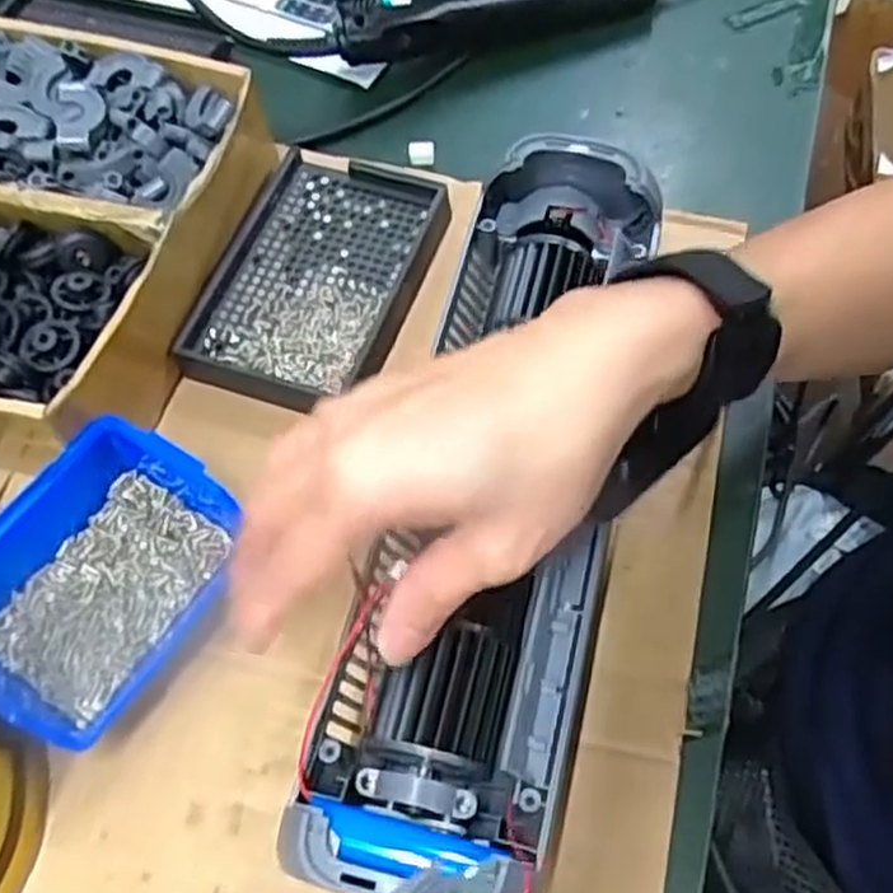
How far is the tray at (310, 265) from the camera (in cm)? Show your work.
Endpoints: (372, 168), (256, 399)
True size ≈ 13.0 cm
Size in the image = √((372 − 256)² + (399 − 168)²) = 258 px
Focal length ≈ 890 px
Distance from the camera = focal length × true size ÷ size in the image = 890 × 13.0 ÷ 258 = 44.8 cm
